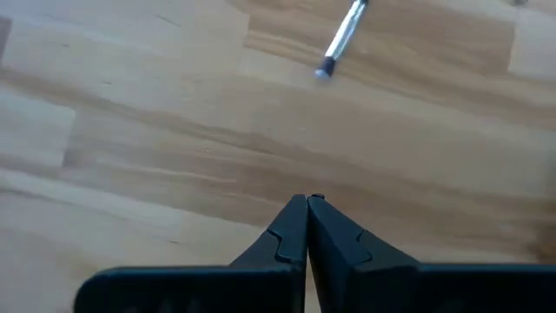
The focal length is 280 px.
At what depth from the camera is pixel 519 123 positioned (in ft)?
0.610

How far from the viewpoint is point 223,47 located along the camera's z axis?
0.582 ft

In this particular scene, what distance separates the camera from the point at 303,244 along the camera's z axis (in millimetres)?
68

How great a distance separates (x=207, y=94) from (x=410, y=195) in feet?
0.469

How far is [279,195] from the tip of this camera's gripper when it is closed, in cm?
6.7

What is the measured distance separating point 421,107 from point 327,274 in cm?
14.7

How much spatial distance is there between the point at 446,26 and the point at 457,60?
0.078ft

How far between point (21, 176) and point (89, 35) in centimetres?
9.4

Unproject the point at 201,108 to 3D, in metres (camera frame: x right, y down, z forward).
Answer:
(-0.050, -0.031, 0.175)

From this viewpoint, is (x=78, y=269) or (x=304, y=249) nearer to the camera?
(x=304, y=249)

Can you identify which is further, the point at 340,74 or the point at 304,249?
the point at 340,74

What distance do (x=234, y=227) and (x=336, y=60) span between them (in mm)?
123

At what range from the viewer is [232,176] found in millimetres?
173

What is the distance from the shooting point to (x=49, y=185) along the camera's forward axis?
6.57 inches

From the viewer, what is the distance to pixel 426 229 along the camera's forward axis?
178 millimetres

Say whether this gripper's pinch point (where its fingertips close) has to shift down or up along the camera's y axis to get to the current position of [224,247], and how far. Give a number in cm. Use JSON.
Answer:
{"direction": "down", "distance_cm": 3.6}

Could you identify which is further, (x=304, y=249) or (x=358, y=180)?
(x=358, y=180)

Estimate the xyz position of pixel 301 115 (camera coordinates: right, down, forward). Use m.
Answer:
(0.012, -0.027, 0.178)

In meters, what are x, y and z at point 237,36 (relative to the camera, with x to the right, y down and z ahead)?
(-0.029, -0.077, 0.178)

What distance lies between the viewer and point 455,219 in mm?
180

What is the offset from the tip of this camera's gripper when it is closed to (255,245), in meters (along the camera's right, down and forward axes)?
(-0.017, 0.002, -0.043)

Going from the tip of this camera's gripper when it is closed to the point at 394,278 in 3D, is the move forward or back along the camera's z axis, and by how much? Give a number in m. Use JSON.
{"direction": "back", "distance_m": 0.068}

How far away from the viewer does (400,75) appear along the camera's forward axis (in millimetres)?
183

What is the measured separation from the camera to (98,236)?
0.547 ft

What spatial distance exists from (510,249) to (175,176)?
218 millimetres
